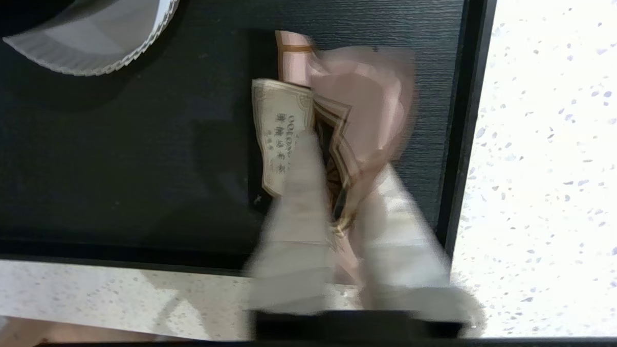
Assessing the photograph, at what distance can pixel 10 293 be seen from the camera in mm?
241

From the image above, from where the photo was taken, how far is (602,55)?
0.403 feet

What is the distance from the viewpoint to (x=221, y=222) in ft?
0.587

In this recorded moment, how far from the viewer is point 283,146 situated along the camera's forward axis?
5.03 inches

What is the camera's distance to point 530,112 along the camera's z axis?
13.5cm

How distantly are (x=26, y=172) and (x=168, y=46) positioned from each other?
0.123 meters

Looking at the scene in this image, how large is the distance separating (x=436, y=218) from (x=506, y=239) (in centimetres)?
3.7

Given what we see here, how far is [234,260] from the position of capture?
18.5 cm

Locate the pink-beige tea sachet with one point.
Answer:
(358, 110)

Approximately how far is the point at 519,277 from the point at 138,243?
20.9 cm

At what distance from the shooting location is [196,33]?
141mm

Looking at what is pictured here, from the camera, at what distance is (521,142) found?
140 mm

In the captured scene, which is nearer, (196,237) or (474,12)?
(474,12)

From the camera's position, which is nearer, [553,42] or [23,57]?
[553,42]

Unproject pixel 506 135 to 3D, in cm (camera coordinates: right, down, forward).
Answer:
(8.5, -1.6, 14.0)

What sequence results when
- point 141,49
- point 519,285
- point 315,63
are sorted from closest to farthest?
point 315,63 < point 141,49 < point 519,285

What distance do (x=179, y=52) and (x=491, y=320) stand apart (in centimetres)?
20.8

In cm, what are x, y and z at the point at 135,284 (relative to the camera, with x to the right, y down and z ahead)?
(-11.3, 7.3, 21.6)
